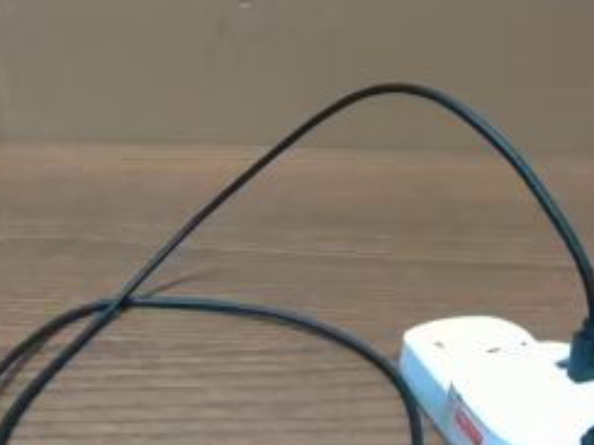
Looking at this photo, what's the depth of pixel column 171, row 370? 0.387 metres
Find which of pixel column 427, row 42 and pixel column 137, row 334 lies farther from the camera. Pixel column 427, row 42
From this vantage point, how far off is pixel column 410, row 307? 0.448 metres
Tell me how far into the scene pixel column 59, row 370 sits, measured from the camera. 0.379 metres
